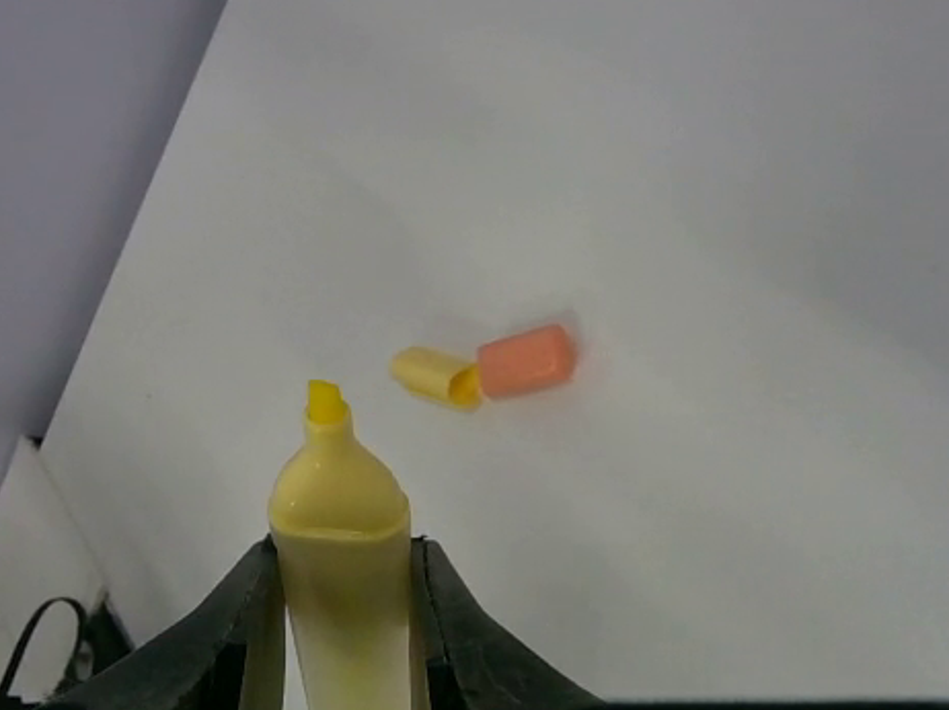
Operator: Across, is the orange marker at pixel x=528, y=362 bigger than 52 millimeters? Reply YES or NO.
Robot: NO
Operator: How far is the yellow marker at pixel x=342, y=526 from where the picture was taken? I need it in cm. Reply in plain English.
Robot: Measured from the camera, the yellow marker at pixel x=342, y=526 is 12.6 centimeters away.
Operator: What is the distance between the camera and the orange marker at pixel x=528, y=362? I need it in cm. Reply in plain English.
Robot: The z-distance from the camera to the orange marker at pixel x=528, y=362 is 33.2 centimeters.
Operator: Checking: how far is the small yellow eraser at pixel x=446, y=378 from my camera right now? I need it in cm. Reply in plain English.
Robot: The camera is separated from the small yellow eraser at pixel x=446, y=378 by 35.9 centimeters.
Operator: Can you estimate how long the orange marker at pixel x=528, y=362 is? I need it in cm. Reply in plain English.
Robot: Taking its longest dimension, the orange marker at pixel x=528, y=362 measures about 4.2 centimeters.
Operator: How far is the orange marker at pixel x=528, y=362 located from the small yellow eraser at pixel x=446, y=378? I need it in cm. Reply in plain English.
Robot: The actual distance between the orange marker at pixel x=528, y=362 and the small yellow eraser at pixel x=446, y=378 is close to 4.2 centimeters.
